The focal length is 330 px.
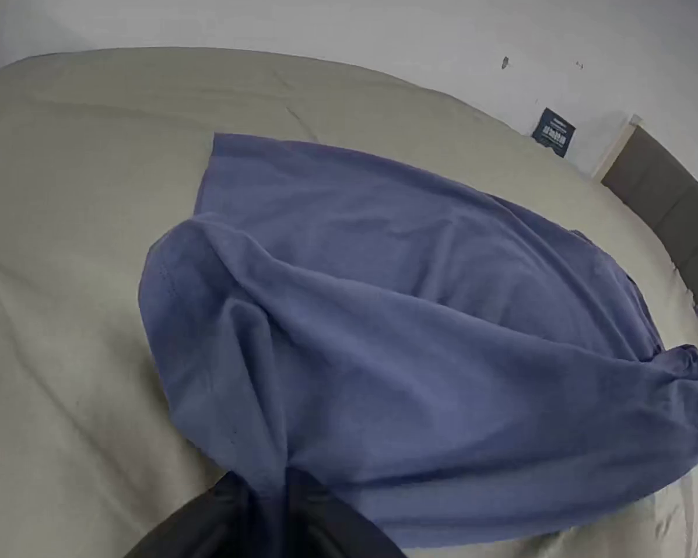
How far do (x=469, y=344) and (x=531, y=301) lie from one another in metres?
0.11

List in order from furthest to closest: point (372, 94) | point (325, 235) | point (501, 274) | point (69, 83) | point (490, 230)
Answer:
point (372, 94), point (69, 83), point (490, 230), point (501, 274), point (325, 235)

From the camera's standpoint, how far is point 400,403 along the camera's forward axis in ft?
0.50

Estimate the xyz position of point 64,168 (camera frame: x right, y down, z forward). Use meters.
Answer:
(-0.235, -0.111, 0.205)

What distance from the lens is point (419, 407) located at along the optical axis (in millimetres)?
156

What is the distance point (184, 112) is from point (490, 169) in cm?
42.4

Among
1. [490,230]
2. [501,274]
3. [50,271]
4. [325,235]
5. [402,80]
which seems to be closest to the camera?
[50,271]

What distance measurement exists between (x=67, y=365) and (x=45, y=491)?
0.07 meters

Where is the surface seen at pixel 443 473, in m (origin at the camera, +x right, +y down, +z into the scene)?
(0.053, 0.095, 0.147)

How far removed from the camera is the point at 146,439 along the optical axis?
0.11 metres

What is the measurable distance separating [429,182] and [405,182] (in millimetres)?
26

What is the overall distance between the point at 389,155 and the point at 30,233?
352mm

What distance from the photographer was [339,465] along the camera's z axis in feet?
0.42

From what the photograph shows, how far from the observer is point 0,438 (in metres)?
0.08

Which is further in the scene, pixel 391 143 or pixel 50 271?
pixel 391 143

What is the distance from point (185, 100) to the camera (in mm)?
340

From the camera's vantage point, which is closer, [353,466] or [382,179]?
[353,466]

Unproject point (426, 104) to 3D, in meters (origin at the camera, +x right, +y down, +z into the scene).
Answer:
(0.181, -0.378, 0.658)

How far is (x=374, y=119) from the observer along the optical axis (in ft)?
1.47

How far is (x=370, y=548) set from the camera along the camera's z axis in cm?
5.7

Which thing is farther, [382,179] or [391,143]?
[391,143]

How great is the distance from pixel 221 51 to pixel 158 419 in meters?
0.81

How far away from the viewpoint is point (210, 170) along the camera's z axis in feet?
0.80
